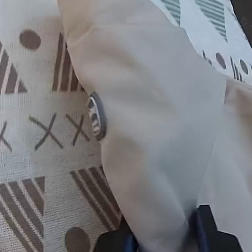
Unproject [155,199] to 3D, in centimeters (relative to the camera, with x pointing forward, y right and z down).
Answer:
(10.0, 1.1, 2.9)

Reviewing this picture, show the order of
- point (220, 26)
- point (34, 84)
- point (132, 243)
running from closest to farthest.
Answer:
point (132, 243), point (34, 84), point (220, 26)

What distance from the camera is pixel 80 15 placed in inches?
4.62

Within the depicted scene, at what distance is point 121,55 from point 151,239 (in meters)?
0.079

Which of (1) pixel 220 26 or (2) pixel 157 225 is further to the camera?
(1) pixel 220 26

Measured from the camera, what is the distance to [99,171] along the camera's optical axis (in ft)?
0.470

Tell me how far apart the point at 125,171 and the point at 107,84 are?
3.7cm

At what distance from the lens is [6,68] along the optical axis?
13.4 centimetres

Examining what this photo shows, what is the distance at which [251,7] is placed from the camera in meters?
0.944

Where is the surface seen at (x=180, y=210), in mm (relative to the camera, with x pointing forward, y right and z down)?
(104, 22, 36)

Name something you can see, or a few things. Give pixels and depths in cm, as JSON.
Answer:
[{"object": "beige garment", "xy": [149, 96], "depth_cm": 11.3}]

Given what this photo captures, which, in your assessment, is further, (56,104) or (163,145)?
(56,104)

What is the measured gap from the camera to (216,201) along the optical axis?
12.8 centimetres

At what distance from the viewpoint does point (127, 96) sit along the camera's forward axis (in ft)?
0.359

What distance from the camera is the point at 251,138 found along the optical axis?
0.165 meters

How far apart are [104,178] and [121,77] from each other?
0.198ft

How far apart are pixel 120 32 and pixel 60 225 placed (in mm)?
97

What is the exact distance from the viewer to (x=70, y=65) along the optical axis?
15.6 centimetres
